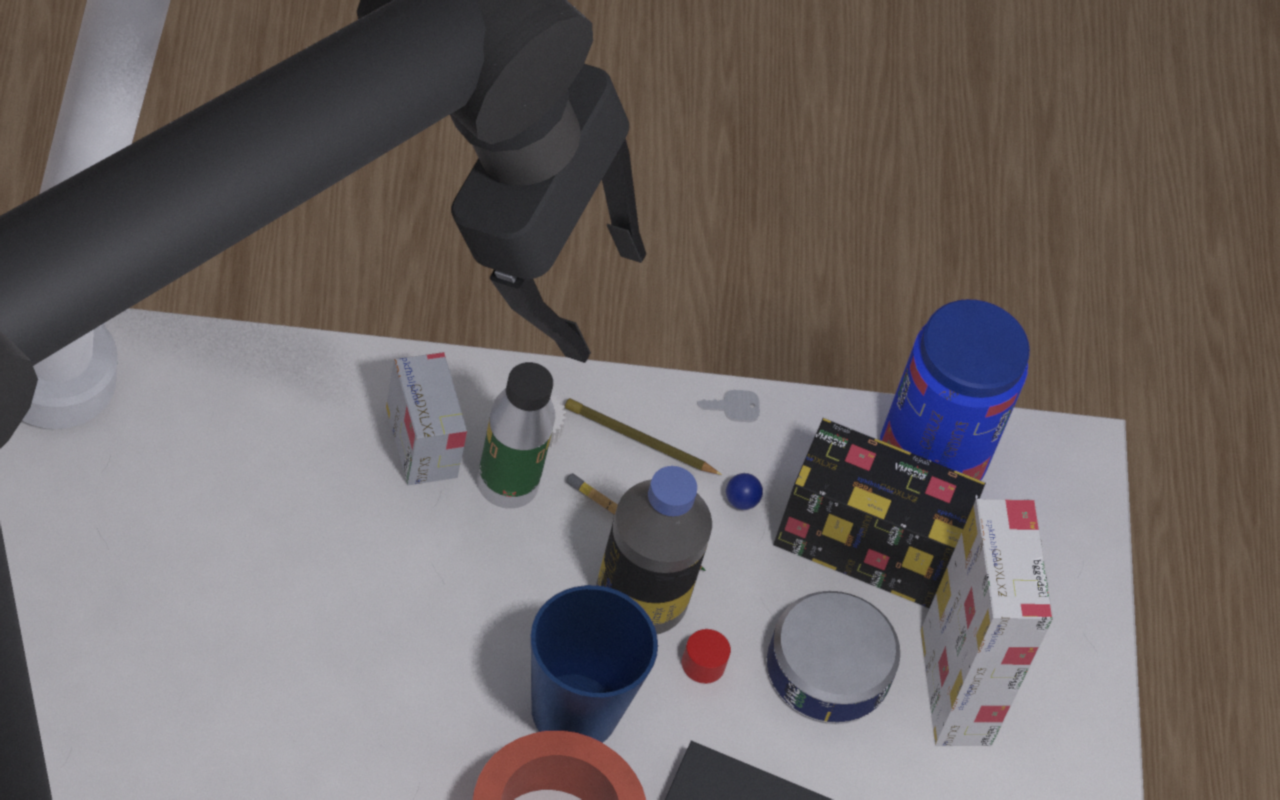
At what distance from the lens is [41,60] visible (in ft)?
11.561

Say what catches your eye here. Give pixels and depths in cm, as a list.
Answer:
- cup (588, 660): 241.3 cm
- key (735, 405): 256.4 cm

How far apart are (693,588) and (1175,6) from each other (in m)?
1.524

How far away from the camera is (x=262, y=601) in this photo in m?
2.425

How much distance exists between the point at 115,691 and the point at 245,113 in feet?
2.350

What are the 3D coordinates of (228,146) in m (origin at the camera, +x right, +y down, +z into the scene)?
(-0.192, -0.118, 1.728)

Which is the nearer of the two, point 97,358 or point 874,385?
point 97,358

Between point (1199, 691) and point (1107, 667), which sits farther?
point (1199, 691)

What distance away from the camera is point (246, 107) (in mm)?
1755

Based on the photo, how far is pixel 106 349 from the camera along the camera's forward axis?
247.4 centimetres

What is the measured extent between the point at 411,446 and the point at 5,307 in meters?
0.879

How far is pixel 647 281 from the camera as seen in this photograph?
348.7cm

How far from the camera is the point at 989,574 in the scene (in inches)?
91.26

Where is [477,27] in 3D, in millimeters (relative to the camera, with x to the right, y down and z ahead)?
(-83, -190, 1887)

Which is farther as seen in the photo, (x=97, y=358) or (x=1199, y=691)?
(x=1199, y=691)

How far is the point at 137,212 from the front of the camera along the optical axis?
5.478ft

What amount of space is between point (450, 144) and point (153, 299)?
1.115 ft

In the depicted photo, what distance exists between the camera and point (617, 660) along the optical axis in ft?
7.867
